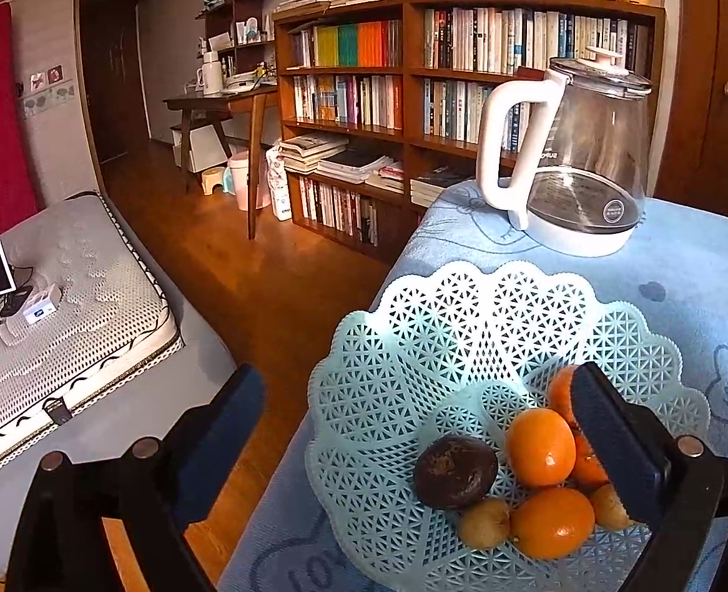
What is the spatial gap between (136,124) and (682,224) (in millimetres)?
5616

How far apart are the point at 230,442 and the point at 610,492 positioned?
0.555 feet

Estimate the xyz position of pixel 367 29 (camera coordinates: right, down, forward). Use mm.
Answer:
(-18, -1056, 1272)

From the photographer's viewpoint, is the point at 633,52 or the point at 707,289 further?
the point at 633,52

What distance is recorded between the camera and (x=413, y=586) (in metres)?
0.117

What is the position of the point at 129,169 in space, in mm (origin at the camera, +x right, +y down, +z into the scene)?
(-2614, -1276, 3476)

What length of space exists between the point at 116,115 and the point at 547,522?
554.3cm

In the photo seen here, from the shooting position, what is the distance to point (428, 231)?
387 mm

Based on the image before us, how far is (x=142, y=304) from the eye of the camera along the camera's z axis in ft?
2.985

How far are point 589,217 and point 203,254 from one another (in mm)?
1962

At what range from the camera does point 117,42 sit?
3404 mm

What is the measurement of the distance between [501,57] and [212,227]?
1826mm

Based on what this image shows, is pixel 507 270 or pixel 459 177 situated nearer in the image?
pixel 507 270

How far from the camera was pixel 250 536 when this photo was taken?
0.167 meters

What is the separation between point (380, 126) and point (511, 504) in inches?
59.42

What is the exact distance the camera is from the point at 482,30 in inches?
37.62

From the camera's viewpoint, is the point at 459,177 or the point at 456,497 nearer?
the point at 456,497

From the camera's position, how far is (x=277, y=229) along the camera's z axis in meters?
2.091

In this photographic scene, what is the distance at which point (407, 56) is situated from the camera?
113.1cm

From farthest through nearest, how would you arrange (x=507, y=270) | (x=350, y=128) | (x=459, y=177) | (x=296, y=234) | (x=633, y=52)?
(x=296, y=234), (x=350, y=128), (x=459, y=177), (x=633, y=52), (x=507, y=270)

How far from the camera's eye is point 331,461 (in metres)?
0.158

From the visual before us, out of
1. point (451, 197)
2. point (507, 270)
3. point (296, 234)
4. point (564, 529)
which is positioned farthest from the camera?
point (296, 234)

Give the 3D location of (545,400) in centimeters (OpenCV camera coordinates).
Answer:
(11.3, 6.9, 21.9)
